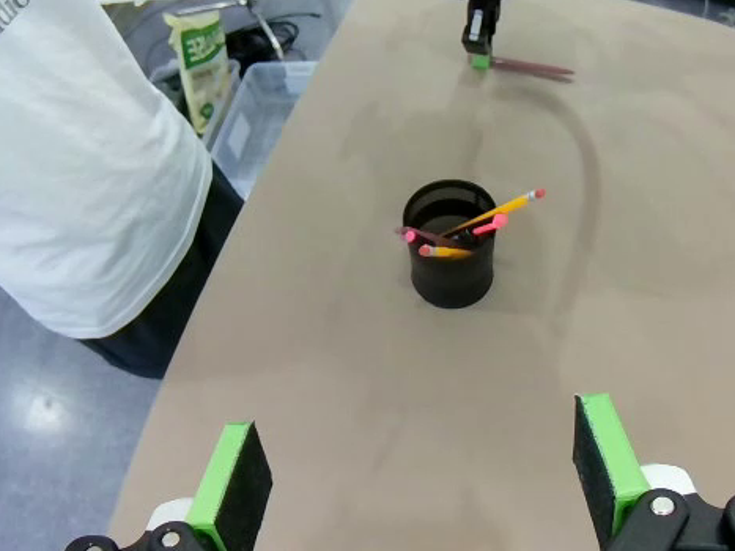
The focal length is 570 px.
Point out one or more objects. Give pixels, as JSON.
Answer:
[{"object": "yellow pencil", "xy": [499, 210]}]

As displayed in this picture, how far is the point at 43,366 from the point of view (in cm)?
167.6

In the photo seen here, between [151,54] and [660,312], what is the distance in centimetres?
245.0

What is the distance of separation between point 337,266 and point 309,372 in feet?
0.38

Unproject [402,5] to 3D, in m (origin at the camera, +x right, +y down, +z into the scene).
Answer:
(0.047, -0.404, 0.790)

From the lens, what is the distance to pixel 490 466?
477 millimetres

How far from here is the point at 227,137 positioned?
183.1 centimetres

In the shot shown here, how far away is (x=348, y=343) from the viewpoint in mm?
552

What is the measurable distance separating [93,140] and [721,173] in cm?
73.5

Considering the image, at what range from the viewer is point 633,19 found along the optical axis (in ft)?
2.36

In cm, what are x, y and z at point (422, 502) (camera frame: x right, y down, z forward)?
(4.6, 19.9, 47.1)

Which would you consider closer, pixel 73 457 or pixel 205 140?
pixel 73 457

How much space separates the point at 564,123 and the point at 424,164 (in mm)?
180

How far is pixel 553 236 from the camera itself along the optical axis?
0.57 m

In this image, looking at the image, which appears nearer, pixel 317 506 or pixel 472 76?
pixel 317 506

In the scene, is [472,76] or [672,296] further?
[472,76]

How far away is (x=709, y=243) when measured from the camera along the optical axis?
21.32 inches

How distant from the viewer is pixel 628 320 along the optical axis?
518 mm
